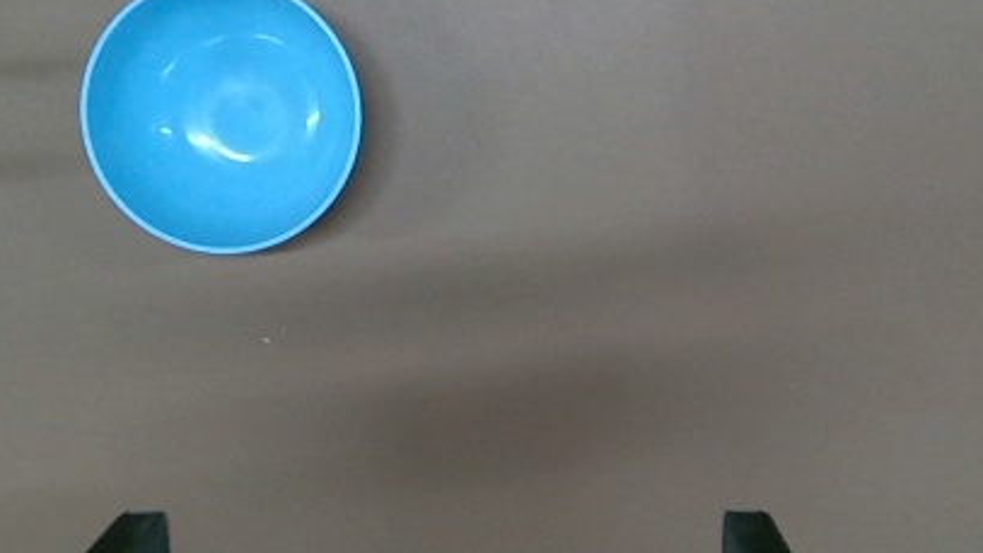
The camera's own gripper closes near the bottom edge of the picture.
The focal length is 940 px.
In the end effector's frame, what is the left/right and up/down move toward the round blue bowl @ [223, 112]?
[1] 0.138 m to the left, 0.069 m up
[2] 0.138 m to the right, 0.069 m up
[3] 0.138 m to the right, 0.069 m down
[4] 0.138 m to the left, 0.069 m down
1
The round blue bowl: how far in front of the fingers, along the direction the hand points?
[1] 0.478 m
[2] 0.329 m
2
